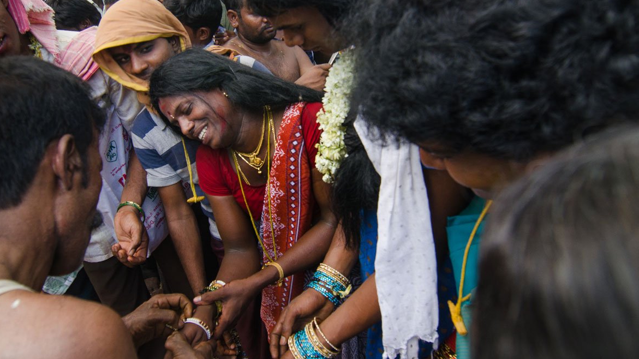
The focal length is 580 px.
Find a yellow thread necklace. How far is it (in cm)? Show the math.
Pixel: (267, 187)
Endpoints: (267, 107), (268, 259)
Apparent span = √((268 − 267)² + (259 − 107)²) = 152 px
Physical span ≈ 38.0 cm
Distance from the camera = focal length × physical span ÷ apparent span = 580 × 38.0 ÷ 152 = 145.0 cm
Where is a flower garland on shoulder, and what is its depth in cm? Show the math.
Pixel: (335, 115)
Endpoints: (326, 181), (344, 49)
Apparent span = √((344 − 326)² + (181 − 49)²) = 133 px
Physical span ≈ 27.0 cm
Distance from the camera = focal length × physical span ÷ apparent span = 580 × 27.0 ÷ 133 = 117.7 cm
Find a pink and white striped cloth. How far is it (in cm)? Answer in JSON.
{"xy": [18, 11], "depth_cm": 158.8}
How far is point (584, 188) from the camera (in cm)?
52.3
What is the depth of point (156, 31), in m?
1.630
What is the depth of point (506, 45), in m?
0.708
